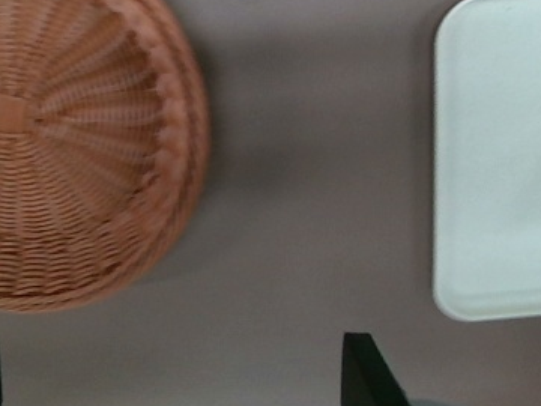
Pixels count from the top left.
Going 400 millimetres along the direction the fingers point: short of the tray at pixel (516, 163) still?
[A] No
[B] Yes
A
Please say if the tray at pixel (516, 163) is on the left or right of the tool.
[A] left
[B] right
B
